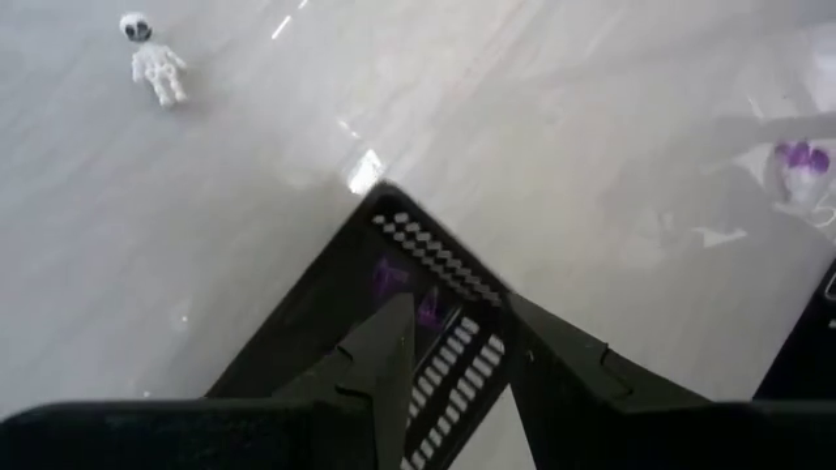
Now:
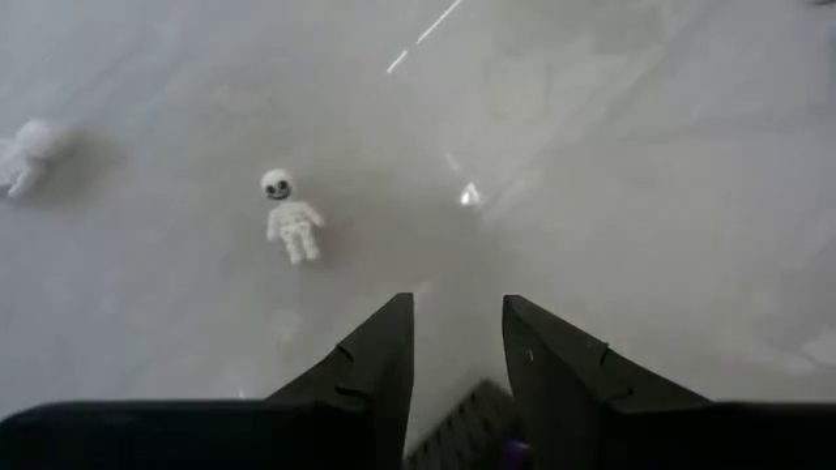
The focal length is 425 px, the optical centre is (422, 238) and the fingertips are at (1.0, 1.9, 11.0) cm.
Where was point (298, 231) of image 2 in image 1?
[164, 73]
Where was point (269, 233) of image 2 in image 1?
[134, 74]
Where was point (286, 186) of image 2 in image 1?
[146, 28]
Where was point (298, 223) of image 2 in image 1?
[163, 66]
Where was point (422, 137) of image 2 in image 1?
out of view
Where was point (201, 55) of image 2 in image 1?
out of view
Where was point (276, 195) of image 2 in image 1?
[136, 36]
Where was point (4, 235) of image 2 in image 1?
out of view
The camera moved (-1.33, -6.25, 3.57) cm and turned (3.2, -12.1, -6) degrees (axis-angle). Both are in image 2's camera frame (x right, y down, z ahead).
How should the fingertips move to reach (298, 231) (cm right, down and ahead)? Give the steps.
Same point in image 1: (164, 73)
Lens distortion: small
With the camera's turn undone = (164, 73) rotated by (-3.2, 12.1, 6) degrees = (293, 95)
Parallax in y = 95 − 231 = -136 px
Pixels from centre = 95 − 238 = -143 px
Depth = (focal length × move down − pixels from centre × move ahead) / parallax = (425 × (-6.25) − (-143) × 3.57) / (-136) = (-2656.25 − (-510.51)) / (-136) = -2145.74 / (-136) = 15.8 cm
Right of the camera = (x − centre x) × depth / focal length = (298 − 422) × 15.8 / 425 = -4.6 cm
Down from the camera = (y − centre y) × depth / focal length = (231 − 238) × 15.8 / 425 = -0.3 cm
Offset = (right, down, depth) − fingertips = (-4.6, -0.3, 15.8) − (1.0, 1.9, 11.0) = (-5.6, -2.2, 4.8) cm
If I closed now, would that point be between the fingertips? no
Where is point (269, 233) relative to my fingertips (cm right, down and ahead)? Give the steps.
Same point in image 1: (134, 74)
Lens distortion: small
With the camera's turn undone = (134, 74) rotated by (-3.2, 12.1, 6) degrees = (269, 95)
Parallax in y = 95 − 233 = -138 px
Pixels from centre = 95 − 238 = -143 px
Depth = (focal length × move down − pixels from centre × move ahead) / parallax = (425 × (-6.25) − (-143) × 3.57) / (-138) = (-2656.25 − (-510.51)) / (-138) = -2145.74 / (-138) = 15.5 cm
Right of the camera = (x − centre x) × depth / focal length = (269 − 422) × 15.5 / 425 = -5.6 cm
Down from the camera = (y − centre y) × depth / focal length = (233 − 238) × 15.5 / 425 = -0.2 cm
Offset = (right, down, depth) − fingertips = (-5.6, -0.2, 15.5) − (1.0, 1.9, 11.0) = (-6.6, -2.1, 4.5) cm
If I closed now, would that point be between the fingertips? no
